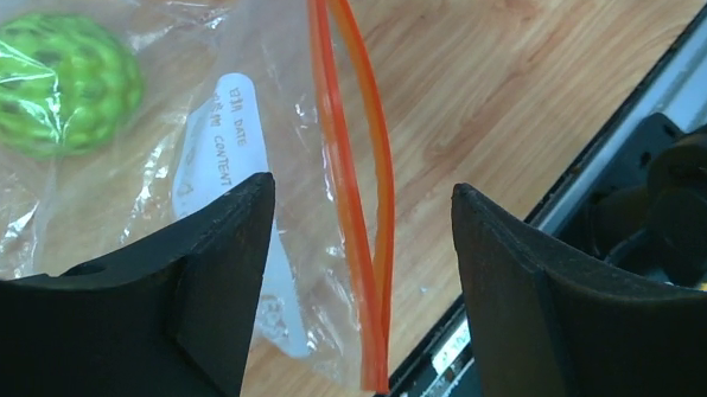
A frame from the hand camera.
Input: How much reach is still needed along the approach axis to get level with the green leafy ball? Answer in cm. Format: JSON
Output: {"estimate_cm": 7.1}
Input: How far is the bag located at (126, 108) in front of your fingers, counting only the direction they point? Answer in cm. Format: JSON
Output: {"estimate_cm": 8.1}
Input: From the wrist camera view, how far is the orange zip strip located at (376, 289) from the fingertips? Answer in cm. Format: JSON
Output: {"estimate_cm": 8.0}
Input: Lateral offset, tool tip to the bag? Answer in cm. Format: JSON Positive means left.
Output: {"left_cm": 12.6}
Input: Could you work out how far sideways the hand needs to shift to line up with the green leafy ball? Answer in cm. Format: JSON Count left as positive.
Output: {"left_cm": 14.2}
